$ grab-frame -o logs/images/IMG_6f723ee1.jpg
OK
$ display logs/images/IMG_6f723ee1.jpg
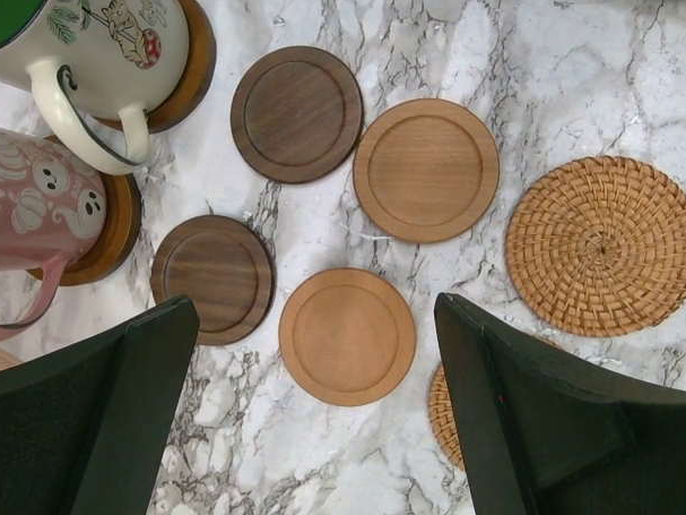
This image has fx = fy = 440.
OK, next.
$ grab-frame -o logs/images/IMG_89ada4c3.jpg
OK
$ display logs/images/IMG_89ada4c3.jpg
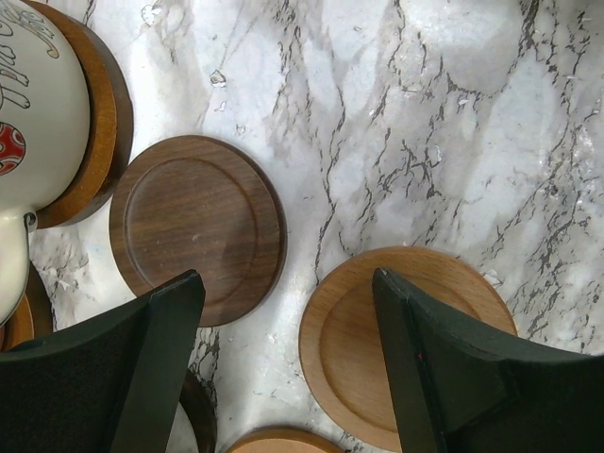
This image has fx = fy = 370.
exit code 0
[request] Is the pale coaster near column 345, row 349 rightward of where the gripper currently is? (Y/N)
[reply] Y
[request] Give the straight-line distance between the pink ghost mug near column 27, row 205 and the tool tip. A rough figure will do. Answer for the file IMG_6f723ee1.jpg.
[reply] Around 0.19 m
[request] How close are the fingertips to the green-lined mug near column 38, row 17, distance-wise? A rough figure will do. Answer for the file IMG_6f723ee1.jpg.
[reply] Around 0.18 m
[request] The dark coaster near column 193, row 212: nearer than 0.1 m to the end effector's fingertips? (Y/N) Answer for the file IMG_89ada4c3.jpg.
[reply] Y
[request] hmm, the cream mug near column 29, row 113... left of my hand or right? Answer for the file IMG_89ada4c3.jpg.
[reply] Left
